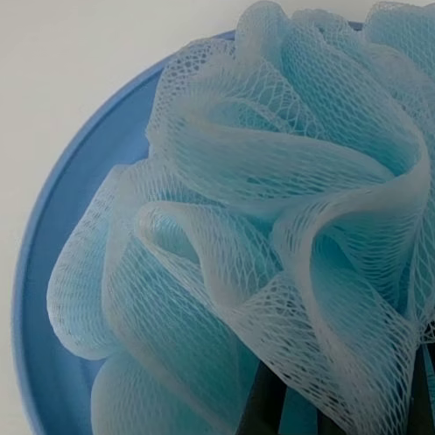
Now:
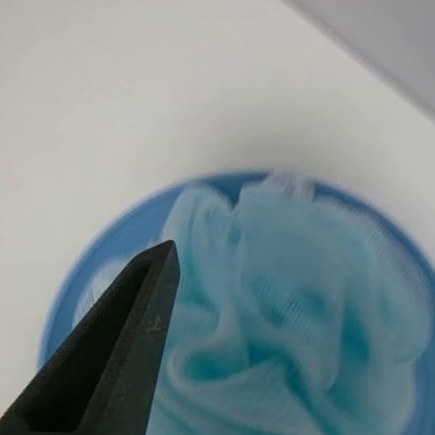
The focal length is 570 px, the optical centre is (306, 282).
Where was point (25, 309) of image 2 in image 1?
[10, 218]
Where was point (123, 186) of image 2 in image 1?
[136, 49]
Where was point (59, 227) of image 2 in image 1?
[52, 106]
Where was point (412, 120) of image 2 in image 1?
out of view
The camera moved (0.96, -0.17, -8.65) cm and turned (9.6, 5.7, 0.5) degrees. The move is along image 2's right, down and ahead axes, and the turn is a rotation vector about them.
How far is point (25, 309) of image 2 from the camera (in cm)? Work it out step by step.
Match in image 1: (10, 218)
Lens distortion: small
With the camera's turn undone = (10, 218) rotated by (-9.6, -5.7, -0.5) degrees = (-65, 316)
Parallax in x = -65 − 25 = -90 px
Pixels from centre = -65 − 306 = -371 px
Depth = (focal length × move right − pixels from centre × move ahead) ÷ parallax = (570 × 0.96 − (-371) × (-8.65)) ÷ (-90) = (547.2 − 3209.15) ÷ (-90) = -2661.95 ÷ (-90) = 29.6 cm
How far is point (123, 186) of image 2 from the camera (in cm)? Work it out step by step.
Match in image 1: (136, 49)
Lens distortion: small
With the camera's turn undone = (136, 49) rotated by (-9.6, -5.7, -0.5) degrees = (81, 150)
Parallax in x = 81 − 123 = -42 px
Pixels from centre = 81 − 306 = -225 px
Depth = (focal length × move right − pixels from centre × move ahead) ÷ parallax = (570 × 0.96 − (-225) × (-8.65)) ÷ (-42) = (547.2 − 1946.25) ÷ (-42) = -1399.05 ÷ (-42) = 33.3 cm
